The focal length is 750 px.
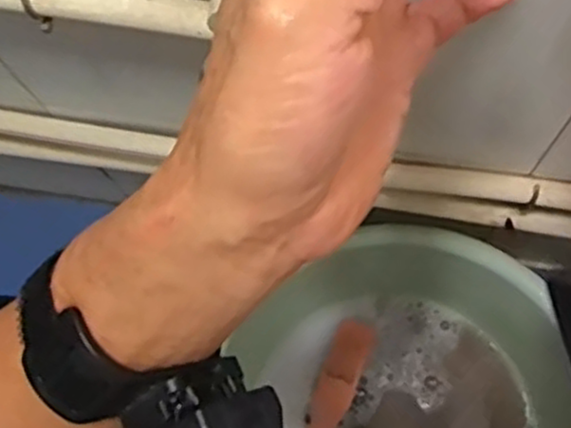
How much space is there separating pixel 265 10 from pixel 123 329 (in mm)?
111

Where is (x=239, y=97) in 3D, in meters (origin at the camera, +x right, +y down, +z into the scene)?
(-0.011, -0.029, 0.186)

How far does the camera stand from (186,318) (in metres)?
0.234

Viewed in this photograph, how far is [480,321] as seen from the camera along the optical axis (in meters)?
0.812

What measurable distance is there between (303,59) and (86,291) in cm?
10.7

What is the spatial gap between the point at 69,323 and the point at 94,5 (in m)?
0.227

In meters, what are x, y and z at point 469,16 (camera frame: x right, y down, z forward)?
(0.066, -0.071, 0.274)

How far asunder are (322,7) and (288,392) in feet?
2.169

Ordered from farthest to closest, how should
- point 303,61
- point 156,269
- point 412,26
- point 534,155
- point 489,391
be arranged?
point 489,391, point 534,155, point 412,26, point 156,269, point 303,61

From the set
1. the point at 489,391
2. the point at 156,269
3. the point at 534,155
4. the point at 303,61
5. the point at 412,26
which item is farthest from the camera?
the point at 489,391

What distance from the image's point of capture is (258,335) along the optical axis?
2.658 ft

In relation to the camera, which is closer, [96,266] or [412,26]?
[96,266]

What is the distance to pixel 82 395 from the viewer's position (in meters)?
0.244

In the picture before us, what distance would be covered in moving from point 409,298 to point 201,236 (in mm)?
634

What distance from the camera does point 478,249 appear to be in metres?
0.664

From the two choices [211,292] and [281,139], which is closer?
[281,139]

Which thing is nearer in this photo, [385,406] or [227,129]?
[227,129]

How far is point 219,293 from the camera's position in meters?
0.227

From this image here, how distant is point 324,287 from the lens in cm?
81.6

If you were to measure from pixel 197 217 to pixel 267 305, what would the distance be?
2.042 ft

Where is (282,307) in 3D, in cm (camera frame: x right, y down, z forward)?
(-0.4, 10.1, 81.4)

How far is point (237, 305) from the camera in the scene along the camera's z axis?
237 millimetres

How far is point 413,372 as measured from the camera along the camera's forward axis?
31.21 inches
